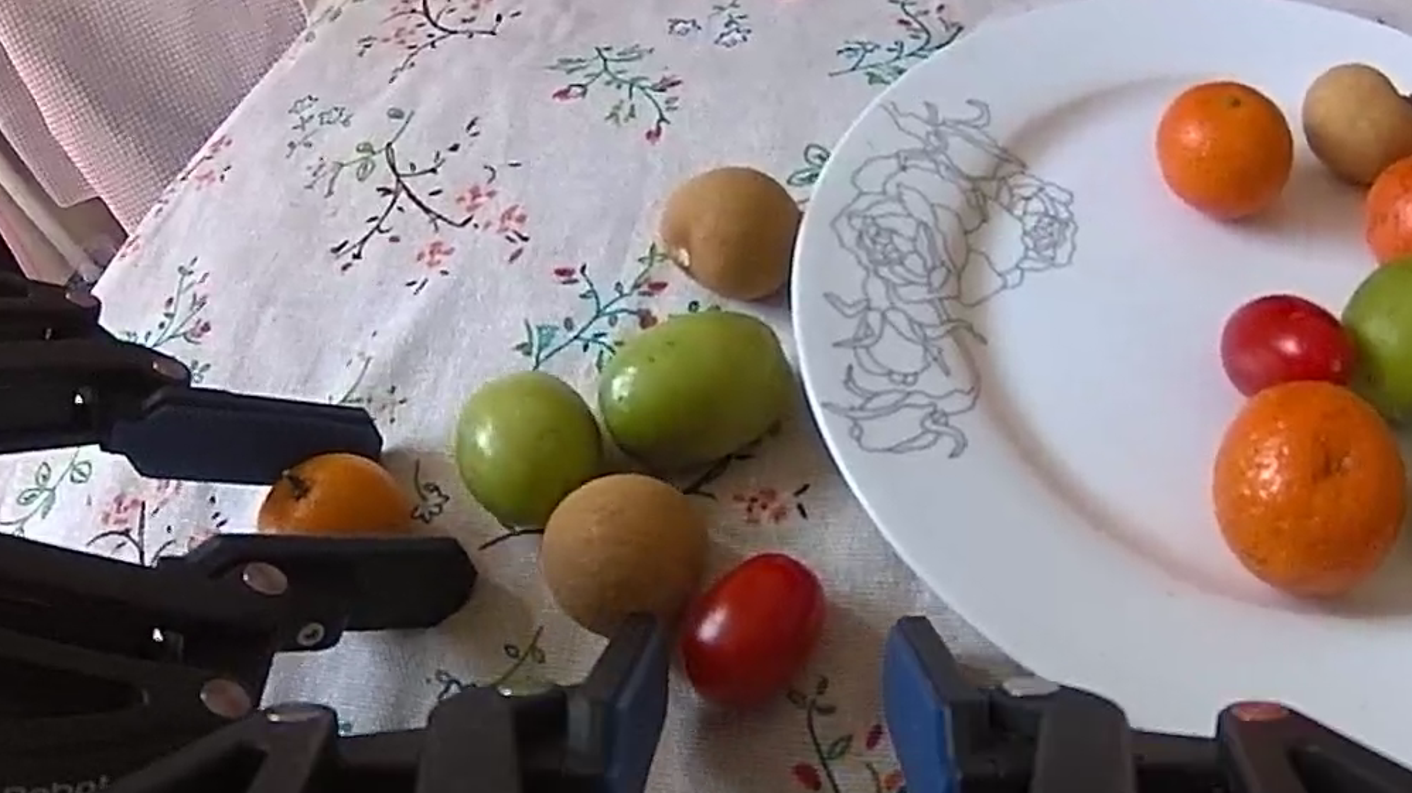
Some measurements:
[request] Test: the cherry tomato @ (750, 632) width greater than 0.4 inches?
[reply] Yes
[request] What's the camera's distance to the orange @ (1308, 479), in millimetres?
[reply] It's about 145 millimetres away.
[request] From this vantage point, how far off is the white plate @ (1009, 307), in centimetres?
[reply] 21 centimetres, roughly.
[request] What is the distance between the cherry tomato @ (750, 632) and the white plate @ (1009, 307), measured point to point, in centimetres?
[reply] Approximately 9 centimetres.
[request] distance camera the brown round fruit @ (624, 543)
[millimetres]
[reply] Estimated at 166 millimetres.
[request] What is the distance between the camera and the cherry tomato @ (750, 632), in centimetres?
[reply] Maybe 16 centimetres.
